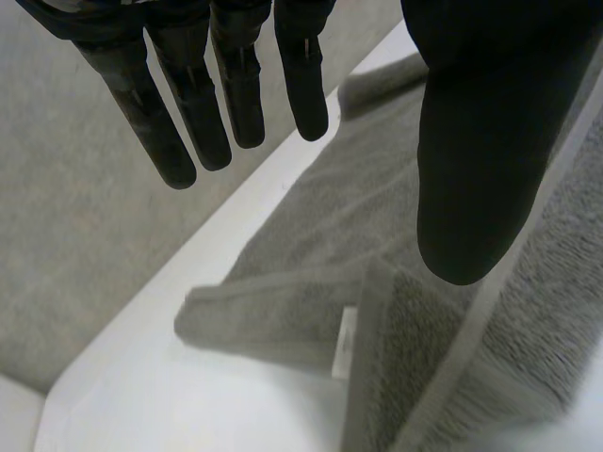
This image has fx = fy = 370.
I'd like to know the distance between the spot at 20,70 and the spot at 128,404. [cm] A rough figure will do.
approx 50 cm
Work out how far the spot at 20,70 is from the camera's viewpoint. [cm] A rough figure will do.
Maybe 54 cm.
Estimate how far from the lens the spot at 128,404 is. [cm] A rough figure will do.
That's 42 cm.
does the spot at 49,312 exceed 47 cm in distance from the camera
yes
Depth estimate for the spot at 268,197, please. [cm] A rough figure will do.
About 60 cm from the camera.
